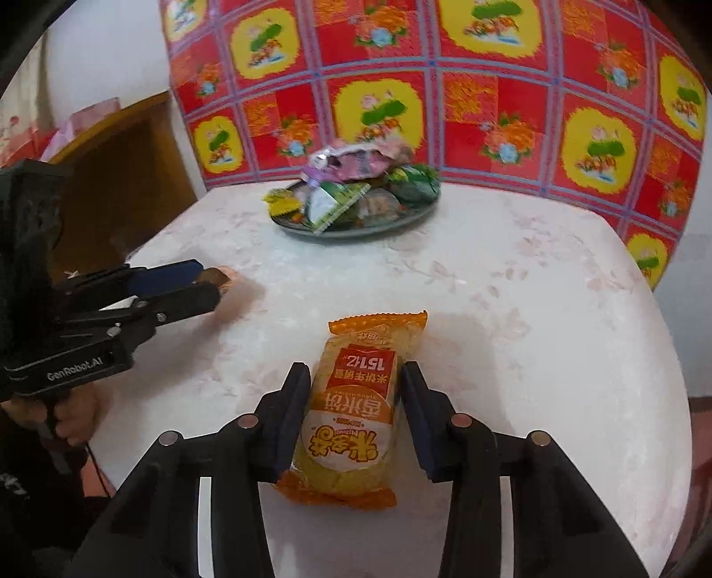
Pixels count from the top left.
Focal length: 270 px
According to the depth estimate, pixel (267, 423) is 3.0 inches from the camera.
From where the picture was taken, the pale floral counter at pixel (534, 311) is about 5.9 inches away.
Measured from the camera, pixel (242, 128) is 13.9 inches away.
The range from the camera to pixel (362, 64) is 9.6 inches.
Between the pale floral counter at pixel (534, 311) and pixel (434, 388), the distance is 3.4 inches.
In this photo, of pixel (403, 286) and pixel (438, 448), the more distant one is pixel (403, 286).
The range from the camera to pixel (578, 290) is 6.1 inches.
